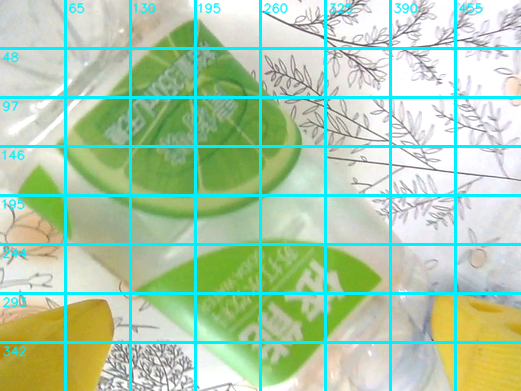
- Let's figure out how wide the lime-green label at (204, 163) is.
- 1.4 in
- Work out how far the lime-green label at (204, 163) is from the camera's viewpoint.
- 2.5 in
